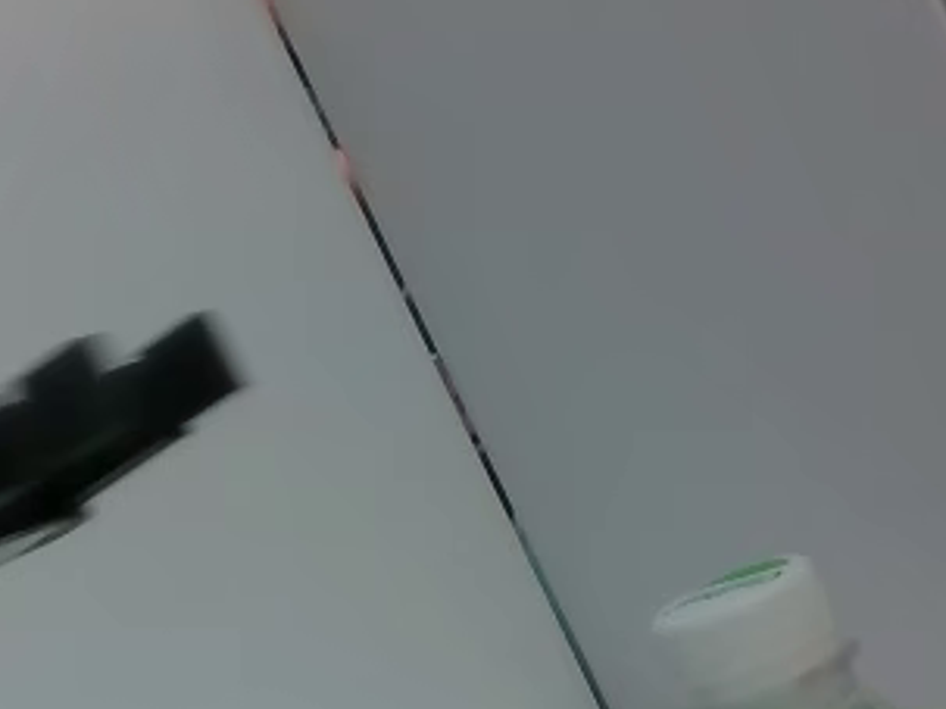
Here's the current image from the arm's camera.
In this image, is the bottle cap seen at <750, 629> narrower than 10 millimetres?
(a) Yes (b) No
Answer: b
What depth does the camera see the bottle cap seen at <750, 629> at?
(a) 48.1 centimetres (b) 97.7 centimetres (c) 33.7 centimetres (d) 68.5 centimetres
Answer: c
